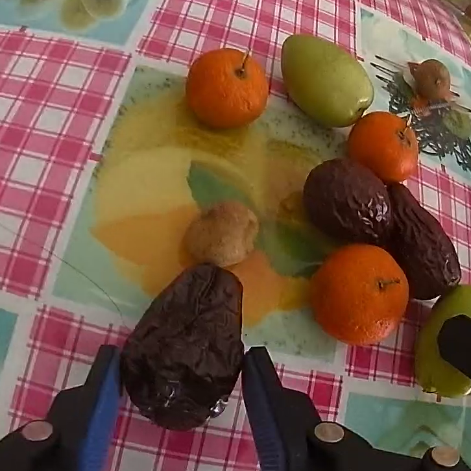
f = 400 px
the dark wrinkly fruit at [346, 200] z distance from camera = 5.4 inches
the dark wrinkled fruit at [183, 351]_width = 1.4 inches
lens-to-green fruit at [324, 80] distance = 6.0 inches
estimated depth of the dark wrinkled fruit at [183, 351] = 4.4 inches
